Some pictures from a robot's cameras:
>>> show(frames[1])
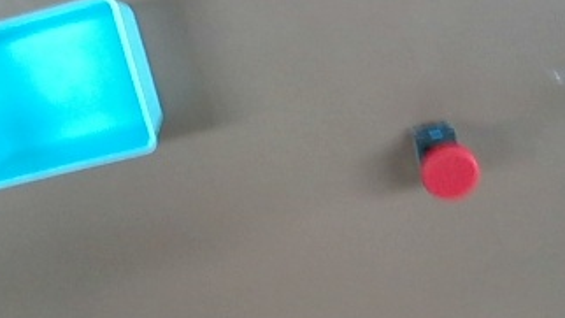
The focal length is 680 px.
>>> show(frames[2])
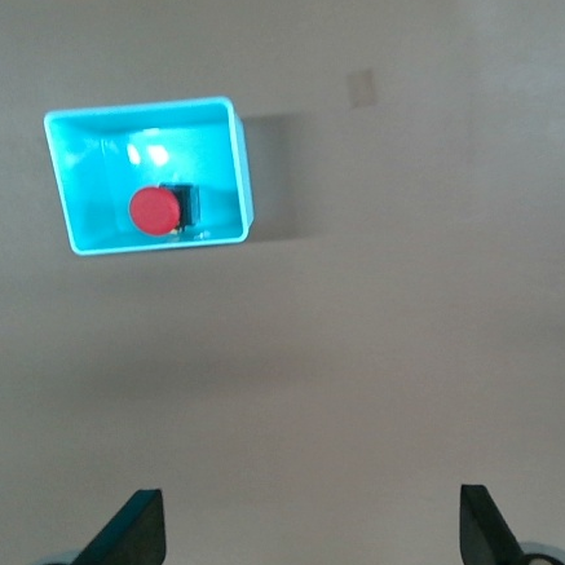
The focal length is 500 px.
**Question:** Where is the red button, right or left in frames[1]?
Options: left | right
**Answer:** right

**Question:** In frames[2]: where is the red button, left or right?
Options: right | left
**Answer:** left

